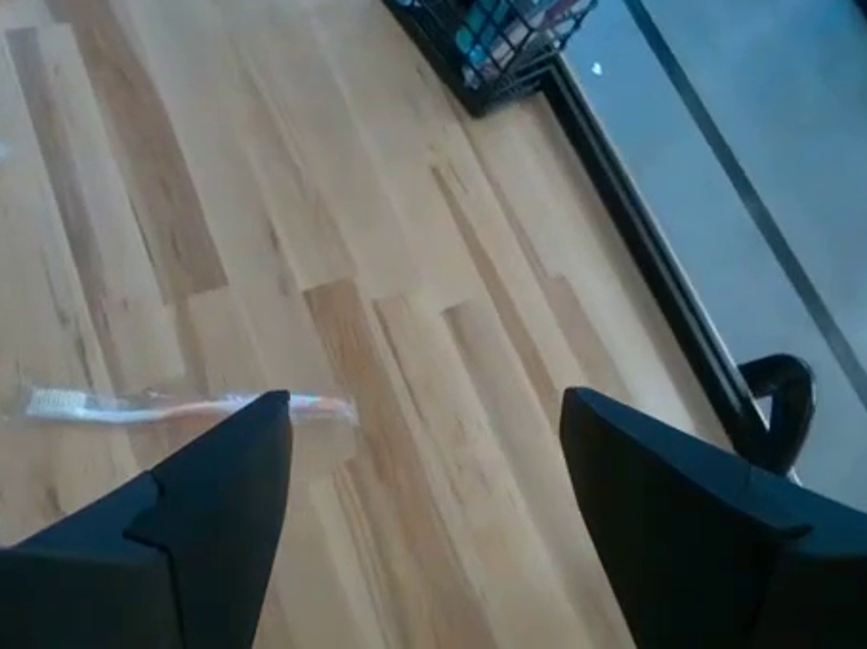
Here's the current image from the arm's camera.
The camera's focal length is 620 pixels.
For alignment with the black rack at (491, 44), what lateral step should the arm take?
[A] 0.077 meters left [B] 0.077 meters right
[B] 0.077 meters right

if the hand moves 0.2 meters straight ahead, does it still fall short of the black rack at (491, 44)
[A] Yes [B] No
[A] Yes

